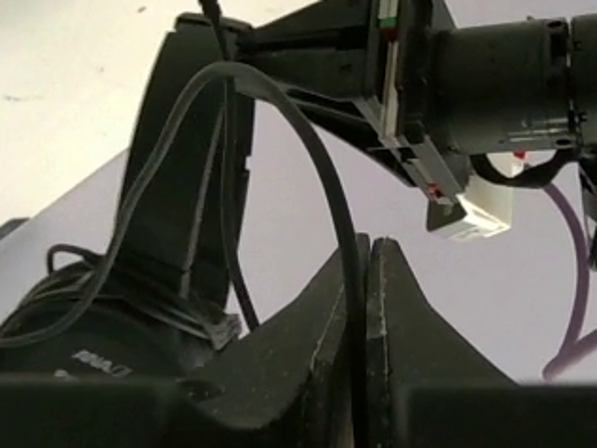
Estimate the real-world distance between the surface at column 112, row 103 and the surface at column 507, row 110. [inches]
approximately 17.5 inches
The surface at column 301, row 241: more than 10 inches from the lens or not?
yes
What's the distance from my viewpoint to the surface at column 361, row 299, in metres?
approximately 0.106 metres
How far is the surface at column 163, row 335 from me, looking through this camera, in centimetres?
approximately 24.4 centimetres
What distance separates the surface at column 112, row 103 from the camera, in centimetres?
approximately 66.2 centimetres
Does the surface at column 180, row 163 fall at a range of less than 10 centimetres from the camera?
no
